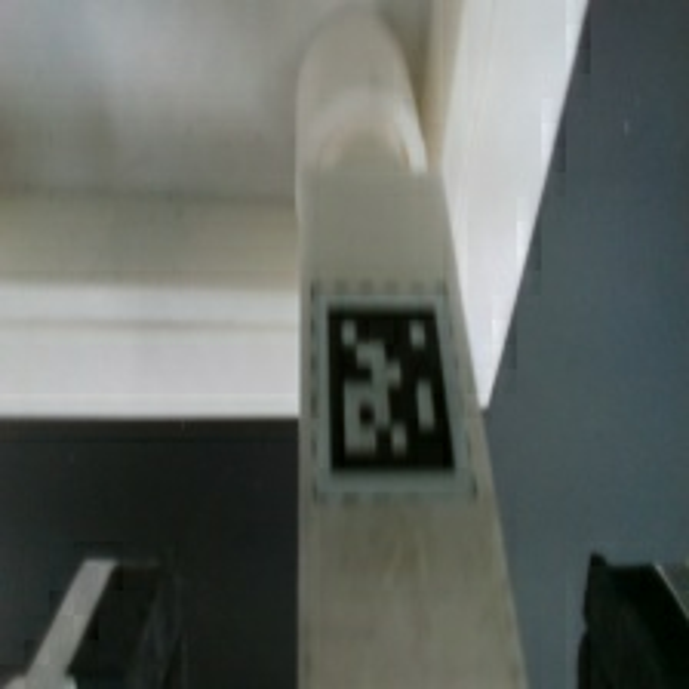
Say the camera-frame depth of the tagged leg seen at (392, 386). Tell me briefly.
Roughly 8.3 cm from the viewpoint.
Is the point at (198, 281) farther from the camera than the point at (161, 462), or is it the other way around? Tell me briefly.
the point at (161, 462)
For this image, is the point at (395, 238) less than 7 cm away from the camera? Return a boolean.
False
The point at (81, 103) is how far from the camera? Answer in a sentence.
Its depth is about 13.3 cm.
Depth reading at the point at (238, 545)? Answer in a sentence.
It's 22.3 cm away.
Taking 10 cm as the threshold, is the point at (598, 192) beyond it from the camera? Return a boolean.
True
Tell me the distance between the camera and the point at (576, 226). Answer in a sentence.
The depth is 16.8 cm.
